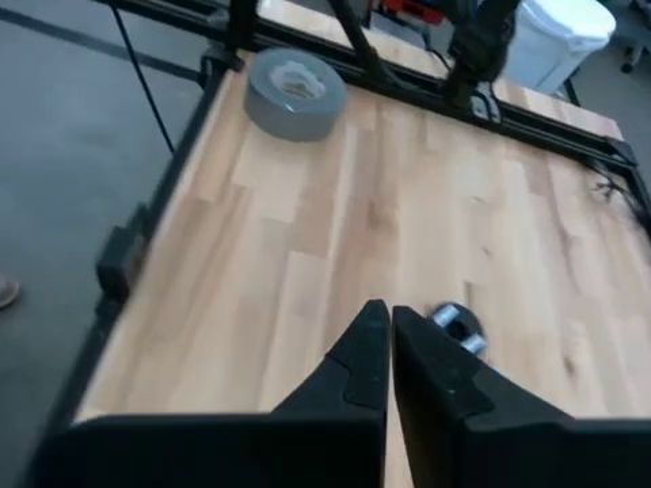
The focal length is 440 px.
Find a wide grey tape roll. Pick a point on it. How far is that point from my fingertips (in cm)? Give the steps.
Where the fingertips would meet: pixel (391, 321), depth ≈ 10.9 cm
Wide grey tape roll: pixel (297, 90), depth ≈ 60.1 cm
Ahead = object depth − fingertip depth = 60.1 − 10.9 = 49.2 cm
Right of the fingertips ≈ -8.1 cm
Down from the fingertips ≈ -23.3 cm
Total distance = √(ahead² + right² + down²) = √(49.2² + (-8.1)² + (-23.3)²) = 55.0 cm
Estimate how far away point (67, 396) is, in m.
0.358
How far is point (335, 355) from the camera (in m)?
0.076
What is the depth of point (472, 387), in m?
0.066
